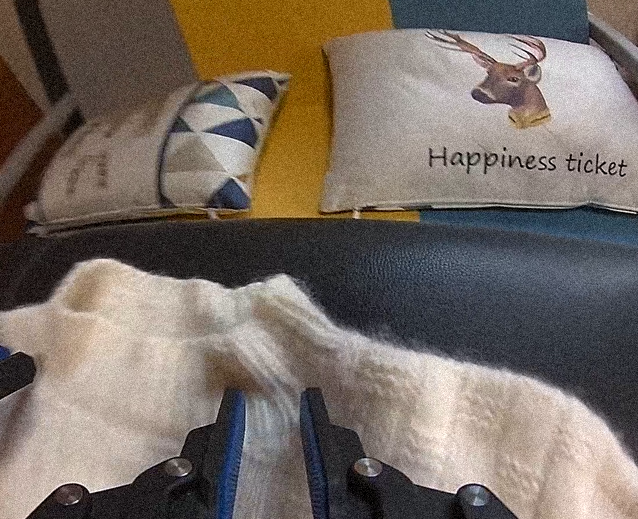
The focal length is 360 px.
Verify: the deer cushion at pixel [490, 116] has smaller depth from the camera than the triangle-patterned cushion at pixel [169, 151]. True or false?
True.
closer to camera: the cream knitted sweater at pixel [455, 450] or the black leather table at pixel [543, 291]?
It's the cream knitted sweater.
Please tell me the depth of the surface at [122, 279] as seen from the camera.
Somewhere near 16.2 centimeters.
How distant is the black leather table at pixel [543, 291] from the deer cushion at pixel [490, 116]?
Roughly 31.4 centimeters.
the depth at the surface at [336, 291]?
Close to 16.1 centimeters.
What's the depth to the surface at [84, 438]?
12.0 centimeters, roughly.
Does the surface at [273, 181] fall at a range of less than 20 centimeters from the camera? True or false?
False.
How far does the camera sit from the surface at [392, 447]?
It's about 10.3 centimeters away.
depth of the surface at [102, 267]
The camera is 16.5 centimeters from the surface at [102, 267].
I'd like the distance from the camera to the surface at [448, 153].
It's 38.9 centimeters away.
